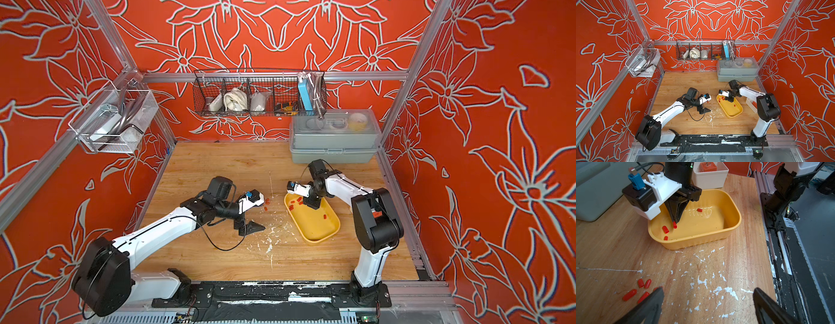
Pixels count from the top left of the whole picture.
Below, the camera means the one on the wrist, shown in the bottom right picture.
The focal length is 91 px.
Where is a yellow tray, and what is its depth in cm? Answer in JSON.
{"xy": [695, 242], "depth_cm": 25.1}
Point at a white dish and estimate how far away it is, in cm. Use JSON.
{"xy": [711, 181], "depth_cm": 39.0}
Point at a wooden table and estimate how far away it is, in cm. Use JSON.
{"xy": [611, 245], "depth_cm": 25.0}
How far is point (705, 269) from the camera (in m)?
0.242
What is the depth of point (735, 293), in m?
0.221
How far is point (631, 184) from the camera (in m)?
0.132
